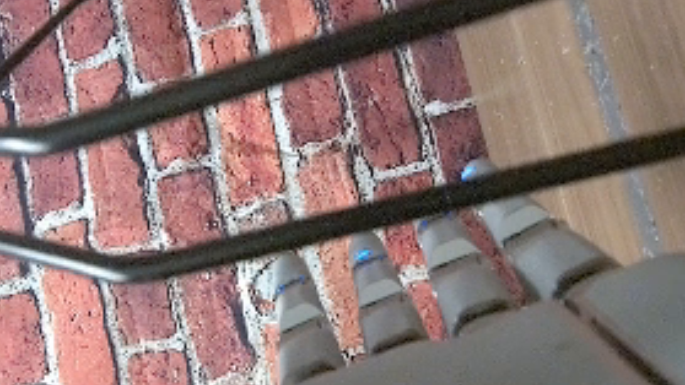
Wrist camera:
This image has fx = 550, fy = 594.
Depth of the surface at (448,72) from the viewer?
54.1 centimetres.
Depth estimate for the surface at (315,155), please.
53.7 centimetres.
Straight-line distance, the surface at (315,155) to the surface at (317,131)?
2.3 centimetres.
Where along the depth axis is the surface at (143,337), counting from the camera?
53.0 centimetres.
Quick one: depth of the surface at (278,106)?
55.1 centimetres.
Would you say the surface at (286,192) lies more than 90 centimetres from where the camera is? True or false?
False.
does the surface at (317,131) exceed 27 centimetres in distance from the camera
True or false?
True.
